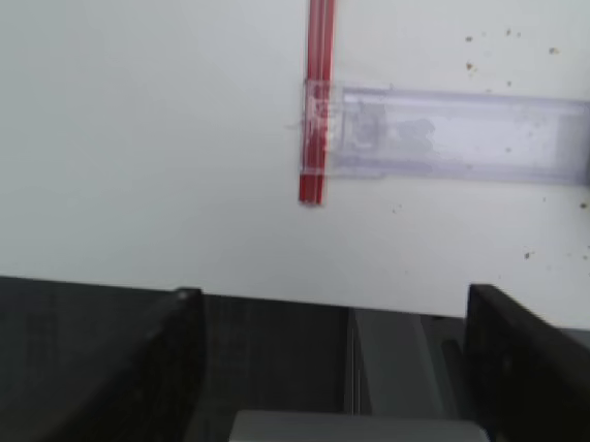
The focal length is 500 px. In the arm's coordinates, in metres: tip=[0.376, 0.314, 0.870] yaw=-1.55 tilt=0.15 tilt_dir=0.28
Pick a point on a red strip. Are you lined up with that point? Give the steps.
Red strip: pixel (317, 156)
Where the gripper would land: (341, 213)
Error right in the picture: about -0.010 m
Error up in the picture: about 0.025 m
Picture right, in the arm's axes = (cos(yaw), sin(yaw)) = (cos(-1.55), sin(-1.55)) = (0.021, -1.000)
Picture up, in the arm's axes = (-sin(yaw), cos(yaw)) = (1.000, 0.021)
Move = error right * picture right + error up * picture up = -0.010 * (0.021, -1.000) + 0.025 * (1.000, 0.021) = (0.025, 0.011) m
New position = tip + move = (0.376, 0.314) + (0.025, 0.011) = (0.401, 0.325) m
Length of the move = sqrt(0.025^2 + 0.011^2) = 0.027 m
Lined up (within 0.02 m)? 0.027 >= 0.02, so no
